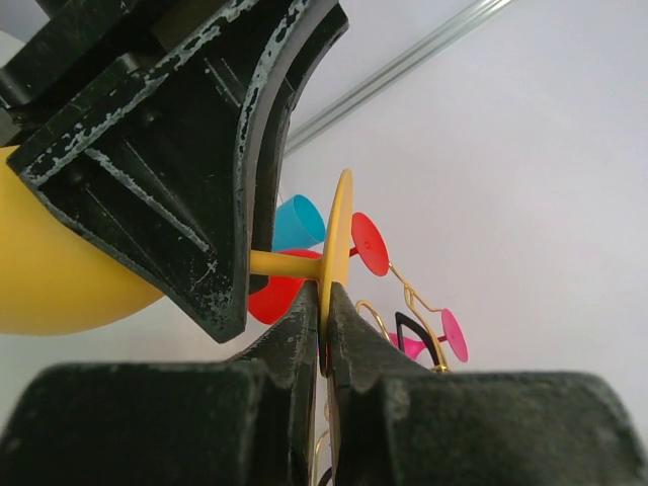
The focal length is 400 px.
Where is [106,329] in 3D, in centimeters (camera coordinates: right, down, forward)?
(-24.1, 9.5, 42.9)

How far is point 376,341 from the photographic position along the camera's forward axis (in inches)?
3.52

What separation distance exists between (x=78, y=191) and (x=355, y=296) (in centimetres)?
75.2

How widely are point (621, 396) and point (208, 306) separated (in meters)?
0.690

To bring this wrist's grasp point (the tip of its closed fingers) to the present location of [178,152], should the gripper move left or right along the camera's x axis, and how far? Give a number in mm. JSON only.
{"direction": "left", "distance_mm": 40}

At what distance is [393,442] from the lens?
1.21 inches

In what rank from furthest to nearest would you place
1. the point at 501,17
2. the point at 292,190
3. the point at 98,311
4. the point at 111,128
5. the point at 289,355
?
the point at 292,190 → the point at 501,17 → the point at 98,311 → the point at 111,128 → the point at 289,355

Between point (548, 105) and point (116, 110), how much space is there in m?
0.784

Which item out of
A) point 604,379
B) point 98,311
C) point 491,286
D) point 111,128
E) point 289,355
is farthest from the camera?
point 491,286

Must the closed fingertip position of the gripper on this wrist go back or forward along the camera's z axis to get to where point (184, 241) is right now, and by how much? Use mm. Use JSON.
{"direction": "back", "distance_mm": 26}

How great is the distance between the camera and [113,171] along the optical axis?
0.109 meters

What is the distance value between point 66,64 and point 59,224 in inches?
1.83

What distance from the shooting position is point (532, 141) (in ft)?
2.329

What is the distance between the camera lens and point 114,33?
0.313 ft

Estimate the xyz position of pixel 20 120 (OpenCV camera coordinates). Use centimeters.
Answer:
(-8.3, -3.3, 10.6)

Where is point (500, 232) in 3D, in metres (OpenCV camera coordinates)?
(0.314, -0.019, 0.714)

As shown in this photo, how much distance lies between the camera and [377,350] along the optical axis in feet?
0.273

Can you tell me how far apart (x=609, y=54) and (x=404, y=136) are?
1.223ft

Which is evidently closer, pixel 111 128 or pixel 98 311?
pixel 111 128

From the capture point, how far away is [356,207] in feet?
2.870

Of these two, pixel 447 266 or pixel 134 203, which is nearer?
pixel 134 203

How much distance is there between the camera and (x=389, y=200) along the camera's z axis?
2.747ft

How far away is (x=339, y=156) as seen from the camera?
920mm

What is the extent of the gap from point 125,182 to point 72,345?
362 mm

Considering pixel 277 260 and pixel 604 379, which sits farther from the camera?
pixel 604 379

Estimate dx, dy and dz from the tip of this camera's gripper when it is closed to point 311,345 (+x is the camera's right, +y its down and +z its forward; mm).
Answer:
(-2, 7, -59)

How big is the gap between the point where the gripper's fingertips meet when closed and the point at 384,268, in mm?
295
